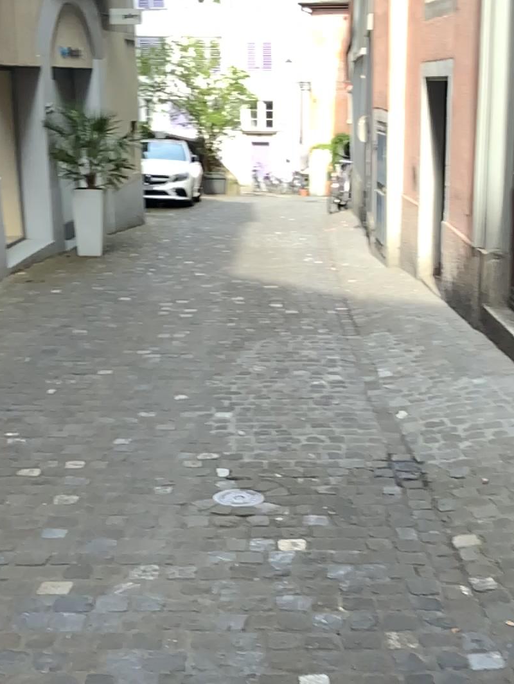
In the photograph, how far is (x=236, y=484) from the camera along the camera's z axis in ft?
13.0

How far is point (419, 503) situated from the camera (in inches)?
148

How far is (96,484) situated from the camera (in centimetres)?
395

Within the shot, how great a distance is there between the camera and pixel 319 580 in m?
3.17

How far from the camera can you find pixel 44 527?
140 inches

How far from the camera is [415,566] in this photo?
3.26 meters

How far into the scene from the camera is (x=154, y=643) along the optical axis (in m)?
2.80

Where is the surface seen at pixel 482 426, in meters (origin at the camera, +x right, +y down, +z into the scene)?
(1.01, 0.38, 4.56)

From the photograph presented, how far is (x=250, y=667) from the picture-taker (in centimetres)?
269

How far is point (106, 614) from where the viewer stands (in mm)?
2956
